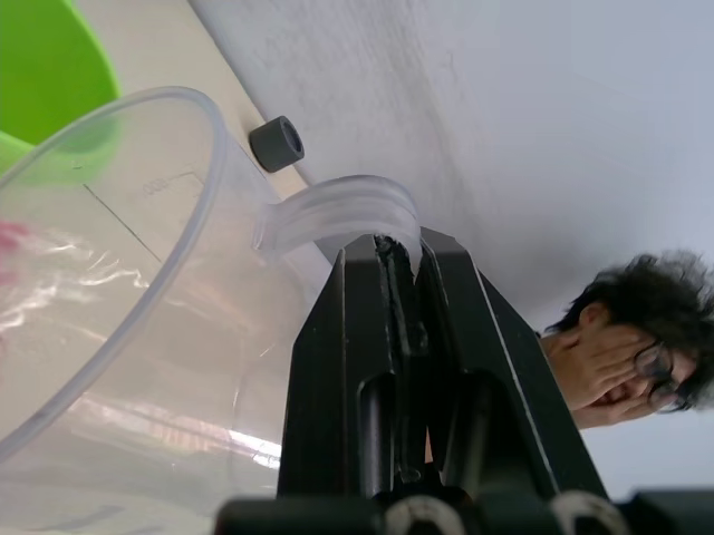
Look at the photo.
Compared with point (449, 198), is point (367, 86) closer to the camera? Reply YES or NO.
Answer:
YES
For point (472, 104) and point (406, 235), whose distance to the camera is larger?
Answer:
point (472, 104)
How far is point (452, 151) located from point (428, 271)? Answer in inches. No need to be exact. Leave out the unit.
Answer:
25
